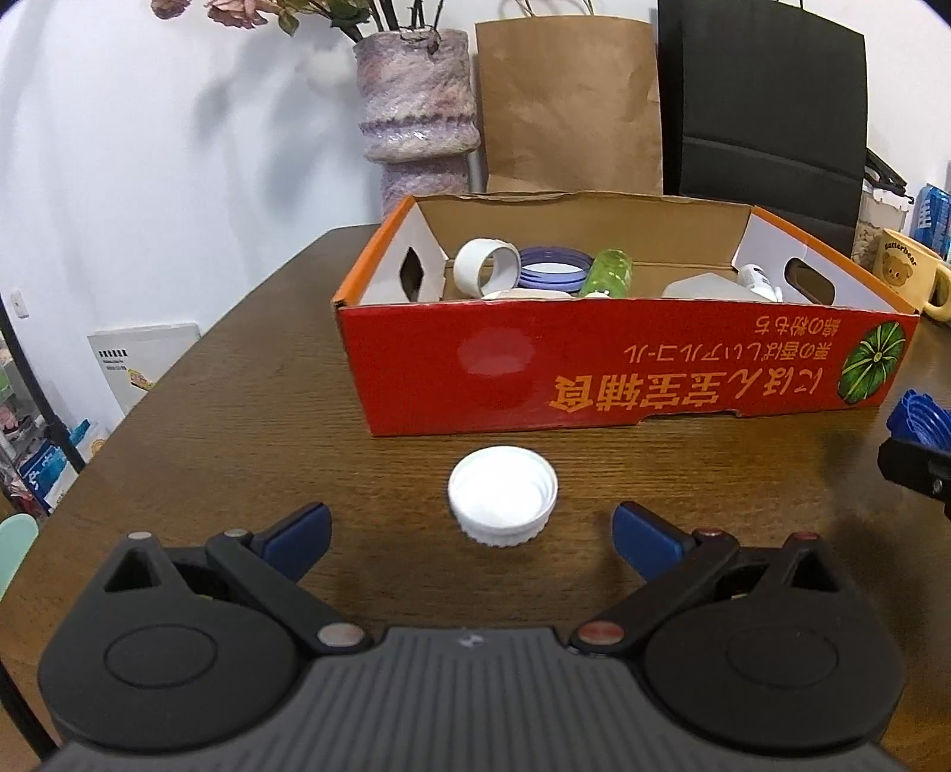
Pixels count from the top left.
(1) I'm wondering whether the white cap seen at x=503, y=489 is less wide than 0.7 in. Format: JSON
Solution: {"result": false}
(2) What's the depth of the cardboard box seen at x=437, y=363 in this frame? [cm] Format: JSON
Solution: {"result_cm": 18.4}
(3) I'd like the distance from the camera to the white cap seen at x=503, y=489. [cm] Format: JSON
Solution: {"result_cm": 16.3}
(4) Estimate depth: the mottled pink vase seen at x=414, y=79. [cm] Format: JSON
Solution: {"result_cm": 35.7}
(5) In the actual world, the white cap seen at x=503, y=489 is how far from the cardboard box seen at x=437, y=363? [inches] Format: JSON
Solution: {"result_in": 2.3}
